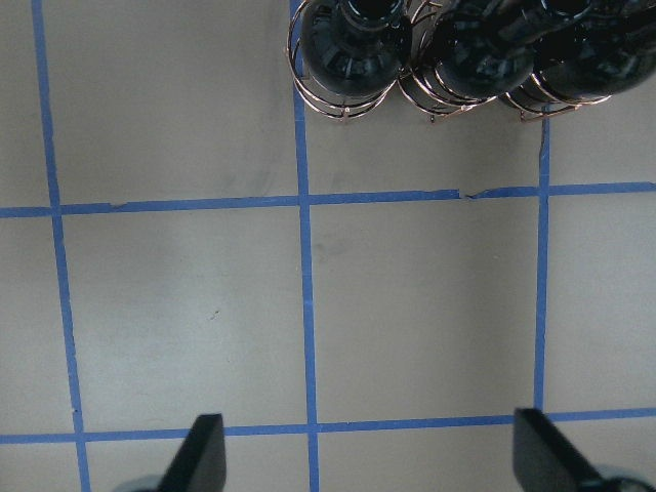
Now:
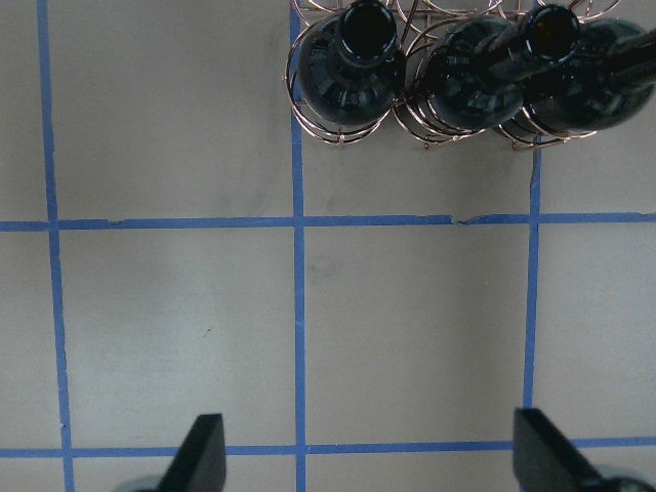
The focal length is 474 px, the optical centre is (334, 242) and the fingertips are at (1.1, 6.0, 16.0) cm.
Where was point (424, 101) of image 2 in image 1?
[431, 72]
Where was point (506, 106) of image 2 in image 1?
[516, 71]
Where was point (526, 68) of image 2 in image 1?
[539, 27]
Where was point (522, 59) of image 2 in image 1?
[536, 17]
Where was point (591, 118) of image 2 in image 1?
[605, 82]
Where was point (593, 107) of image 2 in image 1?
[607, 70]
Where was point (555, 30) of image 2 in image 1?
out of view
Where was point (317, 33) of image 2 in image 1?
[319, 1]
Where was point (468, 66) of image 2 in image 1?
[477, 30]
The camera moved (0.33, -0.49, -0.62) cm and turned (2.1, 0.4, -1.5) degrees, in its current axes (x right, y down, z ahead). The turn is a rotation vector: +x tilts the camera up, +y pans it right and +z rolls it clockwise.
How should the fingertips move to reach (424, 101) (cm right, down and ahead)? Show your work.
In image 1: (431, 72)
Lens distortion: small
Corrected for the turn = (431, 72) rotated by (-2.1, -0.4, 1.5) degrees = (431, 94)
Parallax in x = 431 - 424 = 7 px, too small to triangulate
Depth by eye ≈ 34.5 cm
Right of the camera = (x - centre x) · depth / focal length = (424 - 334) · 34.5 / 474 = 6.6 cm
Down from the camera = (y - centre y) · depth / focal length = (101 - 242) · 34.5 / 474 = -10.3 cm
From the fingertips = (right, down, depth) - fingertips = (6.6, -10.3, 34.5) - (1.1, 6.0, 16.0) = (5.5, -16.3, 18.5) cm
Between the fingers? no
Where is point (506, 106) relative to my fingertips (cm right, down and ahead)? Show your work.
In image 1: (516, 71)
Lens distortion: small
Corrected for the turn = (516, 71) rotated by (-2.1, -0.4, 1.5) degrees = (514, 95)
Parallax in y = 95 - 106 = -11 px
Pixels from centre = 95 - 242 = -147 px
Depth = (focal length · move down - pixels from centre · move ahead) / parallax = (474 · (-0.49) - (-147) · (-0.62)) / (-11) = (-232.26 - 91.14) / (-11) = -323.4 / (-11) = 29.4 cm
Right of the camera = (x - centre x) · depth / focal length = (506 - 334) · 29.4 / 474 = 10.7 cm
Down from the camera = (y - centre y) · depth / focal length = (106 - 242) · 29.4 / 474 = -8.4 cm
From the fingertips = (right, down, depth) - fingertips = (10.7, -8.4, 29.4) - (1.1, 6.0, 16.0) = (9.6, -14.4, 13.4) cm
Between the fingers? no
